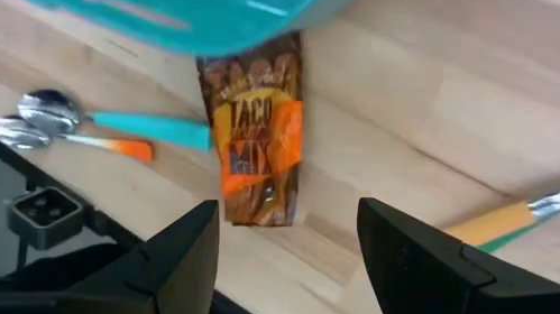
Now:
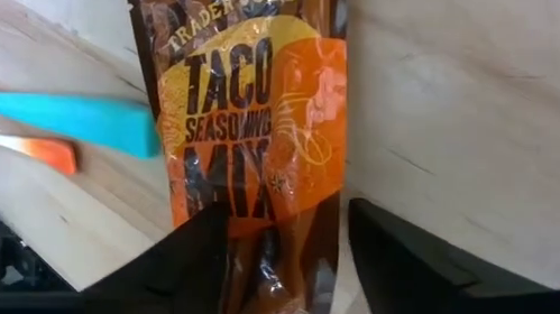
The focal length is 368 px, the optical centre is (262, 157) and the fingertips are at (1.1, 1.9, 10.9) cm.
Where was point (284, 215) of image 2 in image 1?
[276, 172]
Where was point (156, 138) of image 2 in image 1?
[212, 139]
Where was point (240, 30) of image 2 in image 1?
[257, 92]
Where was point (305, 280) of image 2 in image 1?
[285, 197]
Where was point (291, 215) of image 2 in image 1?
[279, 171]
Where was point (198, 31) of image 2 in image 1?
[235, 90]
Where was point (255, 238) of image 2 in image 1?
[262, 182]
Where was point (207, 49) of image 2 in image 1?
[240, 99]
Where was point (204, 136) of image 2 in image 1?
[239, 138]
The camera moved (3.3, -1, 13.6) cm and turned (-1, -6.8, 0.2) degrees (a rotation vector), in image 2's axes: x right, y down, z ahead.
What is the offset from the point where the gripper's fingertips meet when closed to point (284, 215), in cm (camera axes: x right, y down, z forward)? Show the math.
Match in image 1: (276, 172)
Lens distortion: small
Corrected for the turn = (276, 172) rotated by (1, 6.8, -0.2) degrees = (320, 166)
Disparity in y = 166 - 215 = -49 px
Pixels from centre = 166 - 157 = 9 px
Depth = (focal length * move down - pixels from centre * move ahead) / disparity = (368 * (-1) - 9 * 13.6) / (-49) = (-368 - 122.4) / (-49) = -490.4 / (-49) = 10.0 cm
Right of the camera = (x - centre x) * depth / focal length = (284 - 262) * 10.0 / 368 = 0.6 cm
Down from the camera = (y - centre y) * depth / focal length = (215 - 157) * 10.0 / 368 = 1.6 cm
From the fingertips = (right, down, depth) - fingertips = (0.6, 1.6, 10.0) - (1.1, 1.9, 10.9) = (-0.5, -0.3, -0.9) cm
If I closed now, would that point be between the fingertips? yes
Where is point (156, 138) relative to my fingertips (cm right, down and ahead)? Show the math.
Match in image 1: (212, 139)
Lens distortion: small
Corrected for the turn = (212, 139) rotated by (1, 6.8, -0.2) degrees = (256, 133)
Disparity in x = 256 - 156 = 100 px
Pixels from centre = 256 - 262 = -6 px
Depth = (focal length * move right - pixels from centre * move ahead) / disparity = (368 * 3.3 - (-6) * 13.6) / 100 = (1214.4 - (-81.6)) / 100 = 1296 / 100 = 13.0 cm
Right of the camera = (x - centre x) * depth / focal length = (156 - 262) * 13.0 / 368 = -3.7 cm
Down from the camera = (y - centre y) * depth / focal length = (138 - 157) * 13.0 / 368 = -0.7 cm
From the fingertips = (right, down, depth) - fingertips = (-3.7, -0.7, 13.0) - (1.1, 1.9, 10.9) = (-4.8, -2.6, 2.1) cm
If I closed now, would that point be between the fingertips? no
